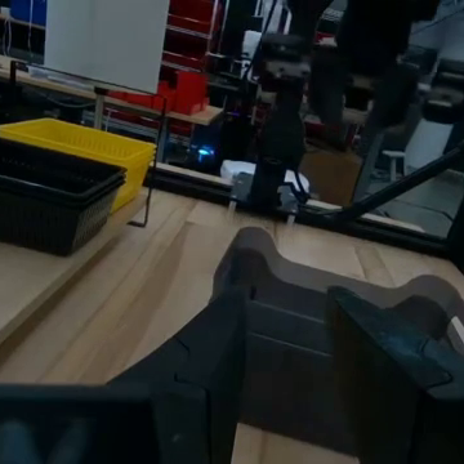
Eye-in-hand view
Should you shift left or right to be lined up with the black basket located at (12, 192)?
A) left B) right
A) left
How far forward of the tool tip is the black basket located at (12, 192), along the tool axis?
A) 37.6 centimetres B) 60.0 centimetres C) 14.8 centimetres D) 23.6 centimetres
D) 23.6 centimetres
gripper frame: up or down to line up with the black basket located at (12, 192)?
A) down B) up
A) down
